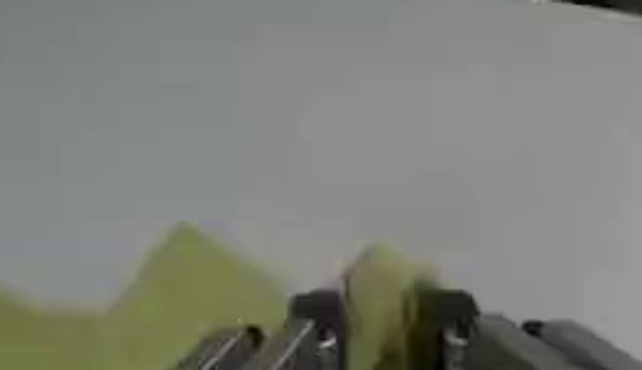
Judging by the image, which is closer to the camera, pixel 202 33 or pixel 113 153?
pixel 113 153

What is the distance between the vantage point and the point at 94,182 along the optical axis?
0.288 m

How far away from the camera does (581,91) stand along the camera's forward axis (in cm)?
32.2

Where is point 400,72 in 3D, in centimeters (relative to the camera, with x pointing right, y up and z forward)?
(3.4, 4.8, 34.2)

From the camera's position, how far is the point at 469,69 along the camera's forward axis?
1.113ft

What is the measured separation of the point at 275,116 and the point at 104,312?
11.0 cm

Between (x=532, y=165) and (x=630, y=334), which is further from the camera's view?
(x=532, y=165)

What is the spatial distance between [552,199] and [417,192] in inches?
1.77

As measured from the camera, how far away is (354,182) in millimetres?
281

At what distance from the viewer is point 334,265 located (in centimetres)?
24.9

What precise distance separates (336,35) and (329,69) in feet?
0.105

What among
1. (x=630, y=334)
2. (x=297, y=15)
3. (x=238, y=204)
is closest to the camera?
(x=630, y=334)

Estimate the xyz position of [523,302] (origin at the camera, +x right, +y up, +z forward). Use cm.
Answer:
(5.8, -3.3, 23.2)

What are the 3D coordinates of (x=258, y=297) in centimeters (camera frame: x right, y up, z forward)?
(-1.8, -3.2, 24.0)

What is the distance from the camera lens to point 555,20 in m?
0.375

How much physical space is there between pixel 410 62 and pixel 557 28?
0.076m

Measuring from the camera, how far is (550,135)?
29.8cm

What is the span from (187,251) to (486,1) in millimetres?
215

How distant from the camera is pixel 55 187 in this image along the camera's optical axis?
28.6 cm

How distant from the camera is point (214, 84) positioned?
1.110 ft

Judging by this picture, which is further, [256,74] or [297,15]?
[297,15]

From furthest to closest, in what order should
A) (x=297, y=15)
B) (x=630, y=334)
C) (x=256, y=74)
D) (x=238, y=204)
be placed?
(x=297, y=15) > (x=256, y=74) > (x=238, y=204) > (x=630, y=334)

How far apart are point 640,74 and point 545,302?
5.72 inches
